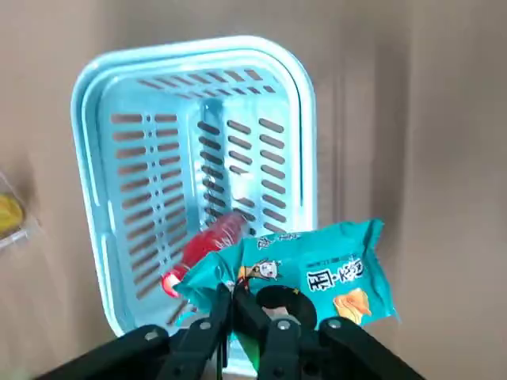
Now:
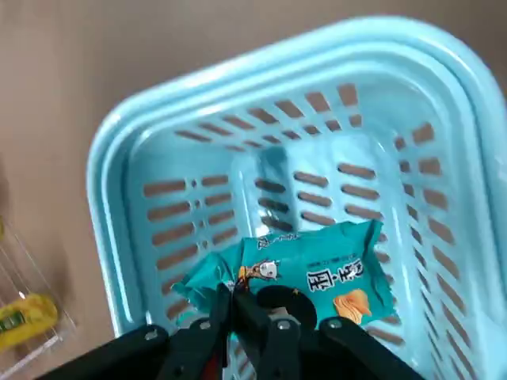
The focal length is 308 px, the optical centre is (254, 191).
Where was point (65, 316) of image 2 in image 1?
[29, 217]
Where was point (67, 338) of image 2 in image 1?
[31, 235]
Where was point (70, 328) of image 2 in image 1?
[34, 228]
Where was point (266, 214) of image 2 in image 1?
[204, 149]
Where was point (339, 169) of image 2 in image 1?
[260, 122]
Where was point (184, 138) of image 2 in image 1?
[144, 85]
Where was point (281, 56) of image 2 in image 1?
[206, 48]
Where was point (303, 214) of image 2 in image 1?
[230, 152]
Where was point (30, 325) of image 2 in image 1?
out of view
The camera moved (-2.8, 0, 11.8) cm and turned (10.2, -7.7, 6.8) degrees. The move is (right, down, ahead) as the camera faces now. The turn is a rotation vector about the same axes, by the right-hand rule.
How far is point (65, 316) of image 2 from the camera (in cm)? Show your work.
In image 1: (29, 217)
Lens distortion: small
Without the rotation = (29, 217) rotated by (-10.2, 7.7, -6.8) degrees = (88, 292)
Shift in y = 292 − 316 = -24 px
Pixels from centre = 292 − 191 = 101 px
Depth = (focal length × move down − pixels from centre × move ahead) / shift = (308 × 0 − 101 × 11.8) / (-24) = (0 − 1191.8) / (-24) = -1191.8 / (-24) = 49.7 cm
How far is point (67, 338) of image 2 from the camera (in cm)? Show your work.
In image 1: (31, 235)
Lens distortion: small
Without the rotation = (31, 235) rotated by (-10.2, 7.7, -6.8) degrees = (90, 310)
Shift in y = 310 − 338 = -28 px
Pixels from centre = 310 − 191 = 119 px
Depth = (focal length × move down − pixels from centre × move ahead) / shift = (308 × 0 − 119 × 11.8) / (-28) = (0 − 1404.2) / (-28) = -1404.2 / (-28) = 50.1 cm
